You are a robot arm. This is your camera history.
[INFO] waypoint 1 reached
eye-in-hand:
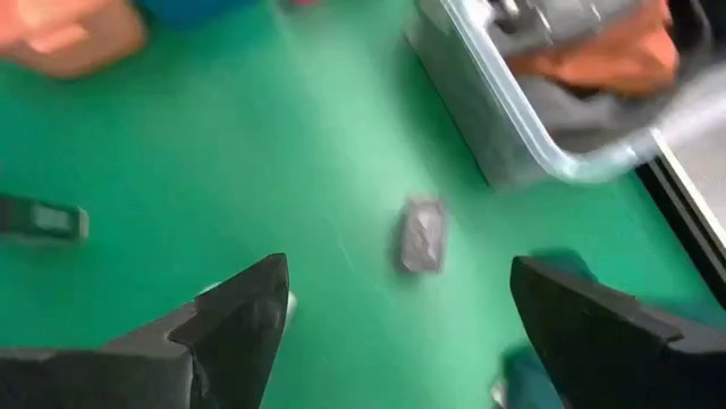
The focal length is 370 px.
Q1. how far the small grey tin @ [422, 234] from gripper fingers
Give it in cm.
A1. It's 17.3 centimetres.

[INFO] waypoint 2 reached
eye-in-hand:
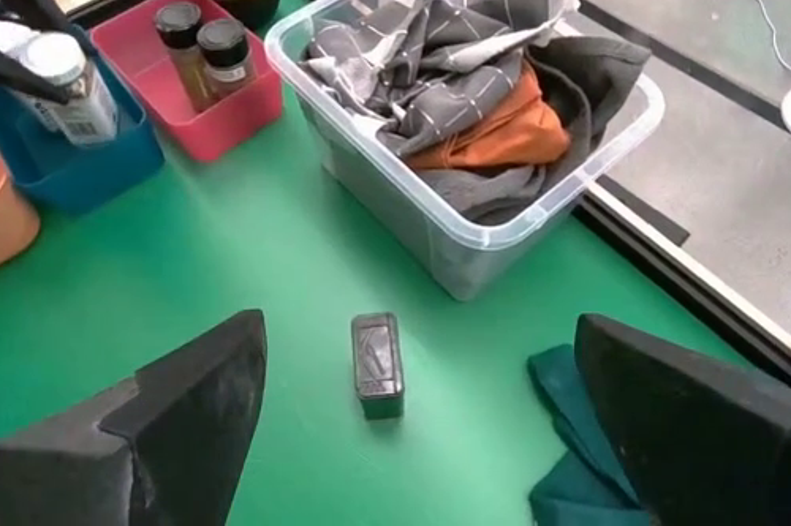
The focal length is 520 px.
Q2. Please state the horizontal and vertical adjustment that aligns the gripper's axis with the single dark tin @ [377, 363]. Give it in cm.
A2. 1.0 centimetres left and 13.5 centimetres down to line up with the single dark tin @ [377, 363].

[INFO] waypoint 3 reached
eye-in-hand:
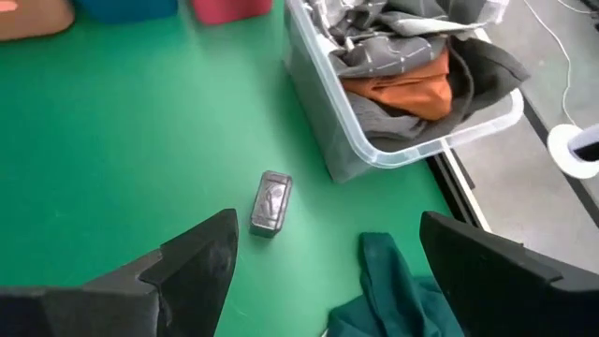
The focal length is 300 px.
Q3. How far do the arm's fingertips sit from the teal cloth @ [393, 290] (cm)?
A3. Close to 28.3 centimetres.

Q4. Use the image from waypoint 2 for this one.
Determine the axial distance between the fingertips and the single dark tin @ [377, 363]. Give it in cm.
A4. Roughly 19.2 centimetres ahead of the tips.

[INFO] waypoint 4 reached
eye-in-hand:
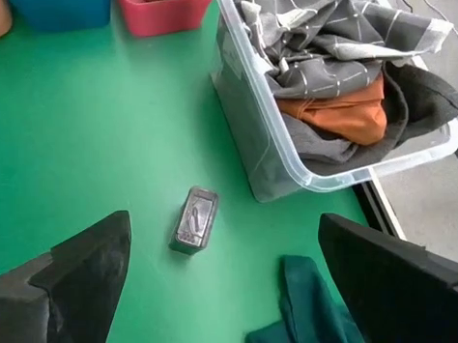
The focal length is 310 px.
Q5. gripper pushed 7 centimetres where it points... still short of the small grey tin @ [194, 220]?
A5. yes

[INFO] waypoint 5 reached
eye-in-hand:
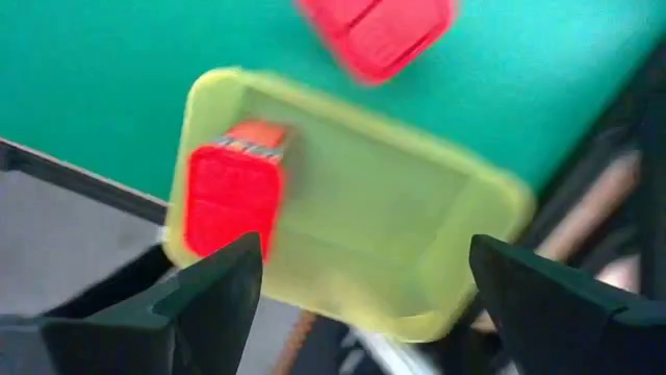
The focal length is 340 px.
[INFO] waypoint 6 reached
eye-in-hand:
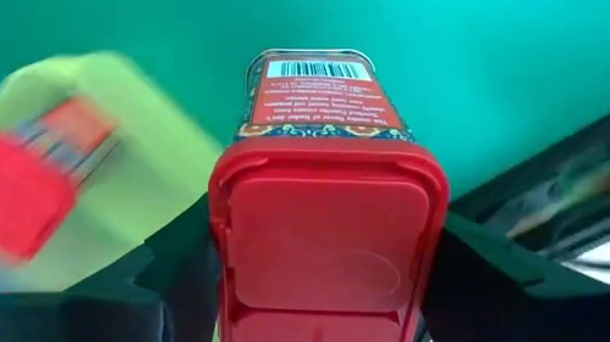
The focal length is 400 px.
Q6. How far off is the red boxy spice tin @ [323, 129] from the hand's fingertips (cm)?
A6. The red boxy spice tin @ [323, 129] is 3.5 centimetres away.

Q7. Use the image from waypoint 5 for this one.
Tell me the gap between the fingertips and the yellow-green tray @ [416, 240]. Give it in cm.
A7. roughly 15.9 centimetres

